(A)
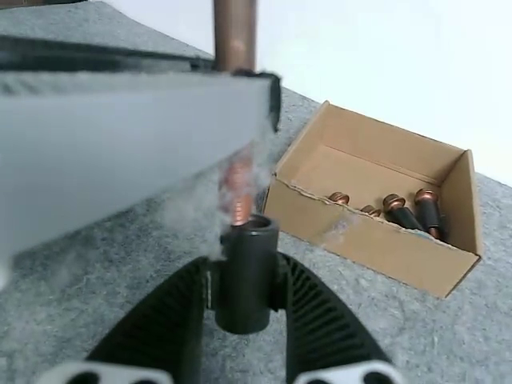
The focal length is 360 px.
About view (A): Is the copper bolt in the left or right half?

right

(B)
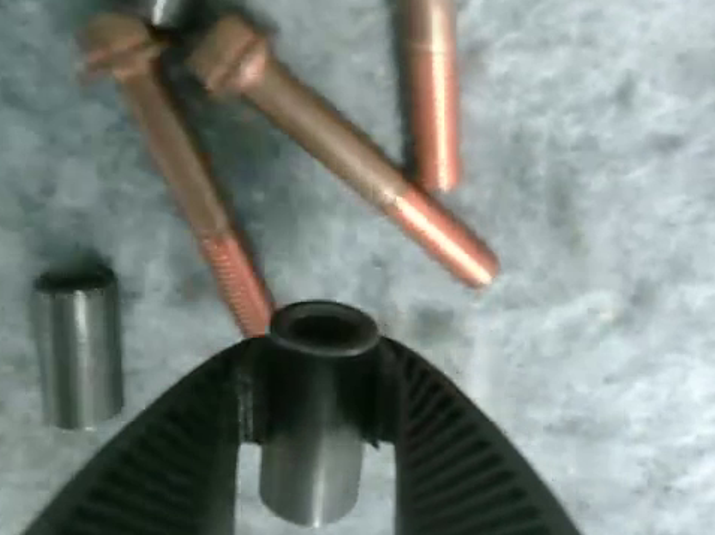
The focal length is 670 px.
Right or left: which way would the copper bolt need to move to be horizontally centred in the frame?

right

